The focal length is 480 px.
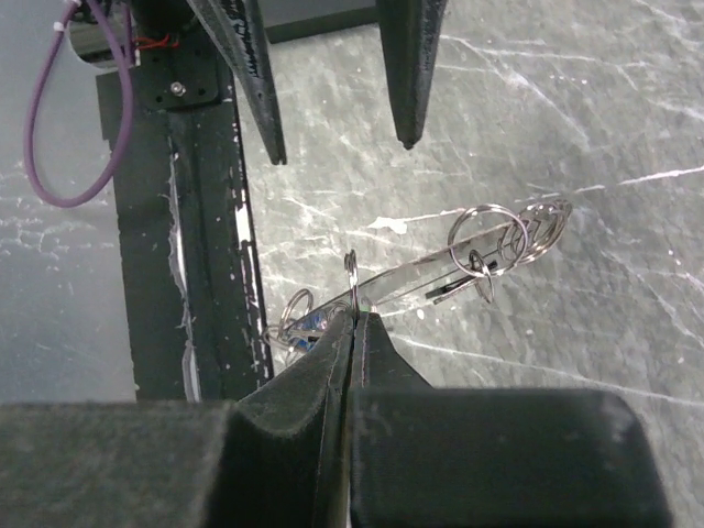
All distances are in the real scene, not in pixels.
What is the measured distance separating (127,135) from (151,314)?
0.17m

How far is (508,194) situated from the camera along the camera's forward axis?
0.42 metres

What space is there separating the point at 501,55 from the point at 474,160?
0.10m

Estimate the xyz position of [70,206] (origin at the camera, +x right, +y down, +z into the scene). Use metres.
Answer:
(-0.255, -0.053, 0.446)

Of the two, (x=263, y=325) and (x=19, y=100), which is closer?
(x=263, y=325)

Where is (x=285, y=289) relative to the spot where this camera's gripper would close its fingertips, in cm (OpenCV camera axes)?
(-6.1, 0.5, 27.6)

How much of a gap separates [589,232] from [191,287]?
35.5 centimetres

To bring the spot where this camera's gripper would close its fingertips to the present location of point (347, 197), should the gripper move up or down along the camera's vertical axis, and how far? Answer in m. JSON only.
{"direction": "up", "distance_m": 0.078}

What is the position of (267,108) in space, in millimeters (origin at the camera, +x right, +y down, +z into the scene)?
(-23, -44, 135)

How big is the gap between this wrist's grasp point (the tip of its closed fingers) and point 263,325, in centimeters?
28.7

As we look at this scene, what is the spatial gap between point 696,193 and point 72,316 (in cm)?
56.8

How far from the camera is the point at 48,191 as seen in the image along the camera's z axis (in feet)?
1.48

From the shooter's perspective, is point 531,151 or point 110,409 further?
point 531,151

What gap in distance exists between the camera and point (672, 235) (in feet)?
1.33

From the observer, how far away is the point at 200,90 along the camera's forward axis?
17.62 inches

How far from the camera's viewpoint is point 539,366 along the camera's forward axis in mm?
400

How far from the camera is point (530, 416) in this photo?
0.03 meters

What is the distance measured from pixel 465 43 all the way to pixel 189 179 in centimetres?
28.6

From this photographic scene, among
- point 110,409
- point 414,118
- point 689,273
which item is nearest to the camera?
point 110,409

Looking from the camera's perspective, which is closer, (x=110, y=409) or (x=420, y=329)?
(x=110, y=409)

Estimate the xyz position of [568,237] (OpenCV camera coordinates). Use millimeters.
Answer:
(192, -24, 412)

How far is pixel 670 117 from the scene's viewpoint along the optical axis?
0.42m

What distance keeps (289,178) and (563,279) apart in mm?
260

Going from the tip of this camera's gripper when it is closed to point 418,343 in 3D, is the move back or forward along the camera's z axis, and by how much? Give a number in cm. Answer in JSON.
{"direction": "forward", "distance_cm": 26.1}

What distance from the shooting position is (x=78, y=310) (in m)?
0.43

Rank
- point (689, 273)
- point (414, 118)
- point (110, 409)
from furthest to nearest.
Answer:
point (689, 273) > point (414, 118) > point (110, 409)

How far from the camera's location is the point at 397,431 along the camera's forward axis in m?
0.03
